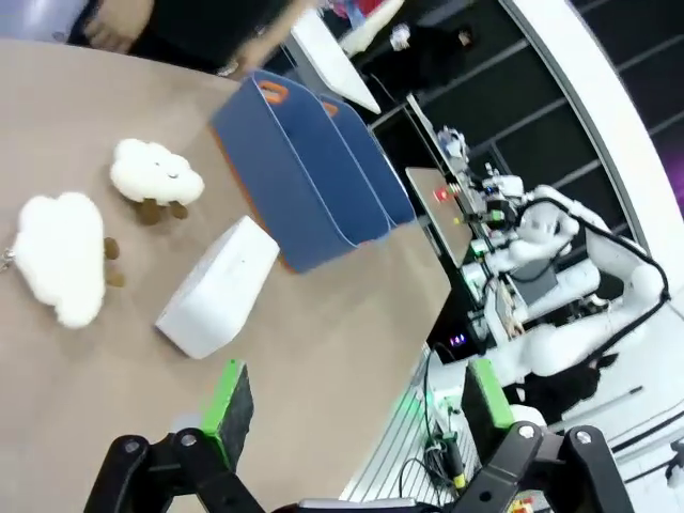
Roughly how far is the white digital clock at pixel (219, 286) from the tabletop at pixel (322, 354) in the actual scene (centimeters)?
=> ~23.0 centimeters
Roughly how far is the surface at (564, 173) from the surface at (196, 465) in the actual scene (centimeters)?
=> ~514.6 centimeters
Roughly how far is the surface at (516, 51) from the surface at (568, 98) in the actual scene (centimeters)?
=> ~90.7 centimeters
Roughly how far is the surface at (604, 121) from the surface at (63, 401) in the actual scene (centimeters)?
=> ~504.3 centimeters
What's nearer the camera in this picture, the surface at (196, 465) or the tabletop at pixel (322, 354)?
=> the surface at (196, 465)
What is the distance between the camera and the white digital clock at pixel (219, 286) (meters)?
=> ~0.281 meters
